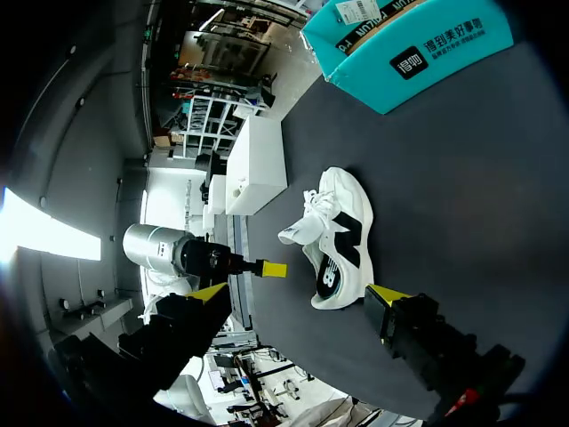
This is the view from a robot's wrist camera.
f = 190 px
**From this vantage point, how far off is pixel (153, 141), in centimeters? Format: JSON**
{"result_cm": 366.4}

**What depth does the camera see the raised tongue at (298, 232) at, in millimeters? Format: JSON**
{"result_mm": 308}

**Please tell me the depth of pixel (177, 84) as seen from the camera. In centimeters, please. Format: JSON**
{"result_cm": 207.6}

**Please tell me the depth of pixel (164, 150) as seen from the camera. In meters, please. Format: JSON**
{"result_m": 3.974}

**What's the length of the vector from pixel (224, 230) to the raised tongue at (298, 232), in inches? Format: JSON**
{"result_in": 59.2}

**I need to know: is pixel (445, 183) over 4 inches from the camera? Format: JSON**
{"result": true}

